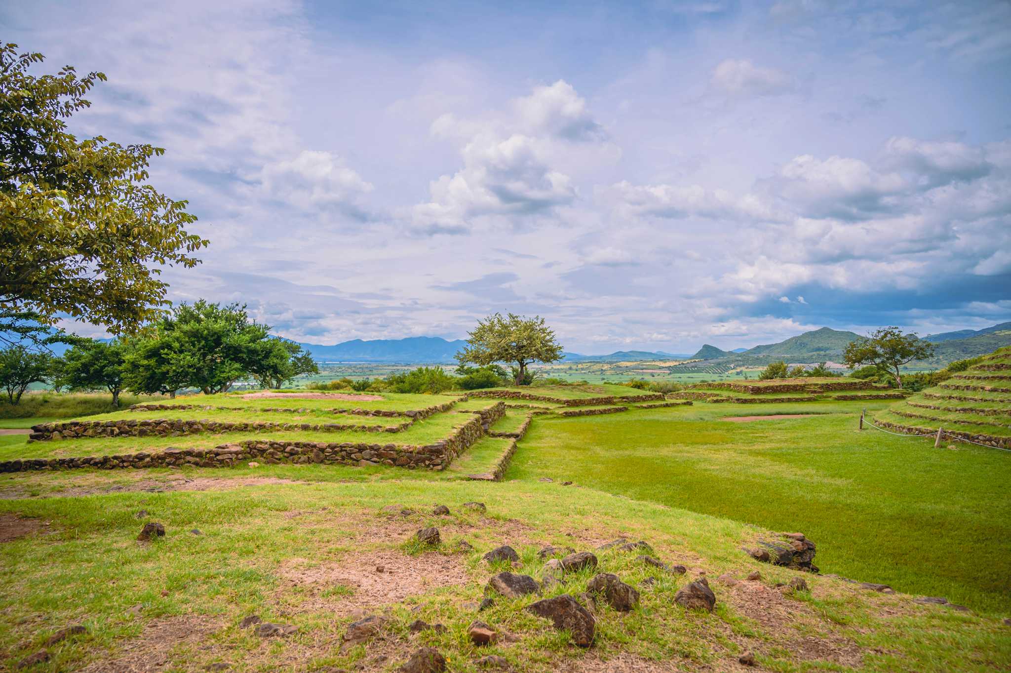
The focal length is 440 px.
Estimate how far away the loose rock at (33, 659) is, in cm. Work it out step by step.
Endpoints: (17, 664), (50, 656)
Physical size ≈ 26.9 cm
Size in the image = sqrt((50 - 17)^2 + (664 - 656)^2) = 34 px
Depth = focal length * physical size / size in the image = 440 * 26.9 / 34 = 348.1 cm
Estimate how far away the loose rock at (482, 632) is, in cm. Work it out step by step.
Endpoints: (467, 633), (497, 633)
Physical size ≈ 26.8 cm
Size in the image = 497 - 467 = 30 px
Depth = focal length * physical size / size in the image = 440 * 26.8 / 30 = 393.1 cm
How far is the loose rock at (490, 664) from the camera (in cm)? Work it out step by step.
Endpoints: (475, 661), (509, 664)
Physical size ≈ 28.1 cm
Size in the image = sqrt((509 - 475)^2 + (664 - 661)^2) = 34 px
Depth = focal length * physical size / size in the image = 440 * 28.1 / 34 = 363.6 cm
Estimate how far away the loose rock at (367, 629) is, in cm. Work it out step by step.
Endpoints: (342, 637), (386, 621)
Physical size ≈ 42.5 cm
Size in the image = sqrt((386 - 342)^2 + (637 - 621)^2) = 47 px
Depth = focal length * physical size / size in the image = 440 * 42.5 / 47 = 397.9 cm
